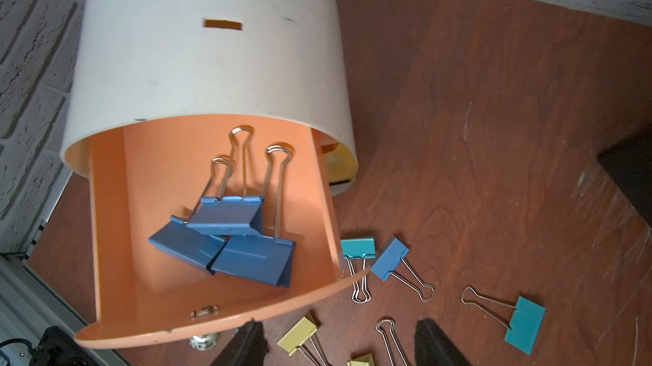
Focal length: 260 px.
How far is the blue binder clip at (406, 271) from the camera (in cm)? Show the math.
True span ≈ 8.1 cm
Edges: (380, 253), (434, 291)
Span in pixels = √((434 − 380)² + (291 − 253)²) = 66 px
Depth = focal length × true span ÷ span in pixels = 260 × 8.1 ÷ 66 = 31.9 cm
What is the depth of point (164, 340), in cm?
12.6
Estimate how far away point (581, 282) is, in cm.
29.6
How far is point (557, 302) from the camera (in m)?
0.298
